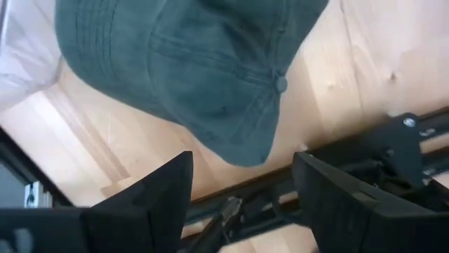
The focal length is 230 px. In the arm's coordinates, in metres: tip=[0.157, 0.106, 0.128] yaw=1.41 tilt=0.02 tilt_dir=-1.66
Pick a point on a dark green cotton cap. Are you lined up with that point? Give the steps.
Dark green cotton cap: at (203, 70)
Spot straight below the gripper: (239, 111)
Error right in the picture ≈ -0.029 m
Error up in the picture ≈ 0.034 m
Picture right, in the arm's axes = (cos(yaw), sin(yaw)) = (cos(1.41), sin(1.41)) = (0.160, 0.987)
Picture up, in the arm's axes = (-sin(yaw), cos(yaw)) = (-0.987, 0.160)
Move = error right · picture right + error up · picture up = -0.029 · (0.160, 0.987) + 0.034 · (-0.987, 0.160) = (-0.038, -0.023) m
New position = tip + move = (0.157, 0.106) + (-0.038, -0.023) = (0.119, 0.083) m
Distance to move = √((-0.038)² + (-0.023)²) = 0.044 m
Lined up (within 0.02 m)? 0.044 ≥ 0.02, so no
